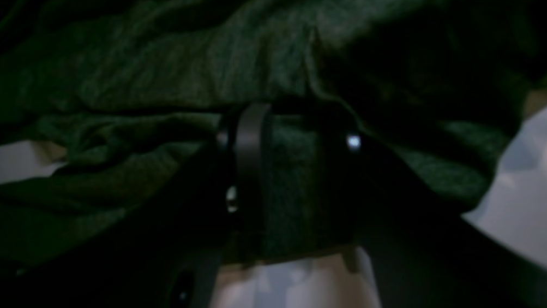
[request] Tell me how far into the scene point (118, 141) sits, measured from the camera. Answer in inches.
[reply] 5.6 inches.
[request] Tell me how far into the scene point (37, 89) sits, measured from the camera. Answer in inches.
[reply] 6.5 inches.
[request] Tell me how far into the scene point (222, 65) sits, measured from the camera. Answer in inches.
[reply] 4.8 inches.
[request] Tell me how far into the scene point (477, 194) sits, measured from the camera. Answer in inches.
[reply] 3.5 inches.
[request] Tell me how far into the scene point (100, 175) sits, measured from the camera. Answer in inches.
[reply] 5.7 inches.
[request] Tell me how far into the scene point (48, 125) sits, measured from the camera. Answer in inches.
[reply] 6.3 inches.
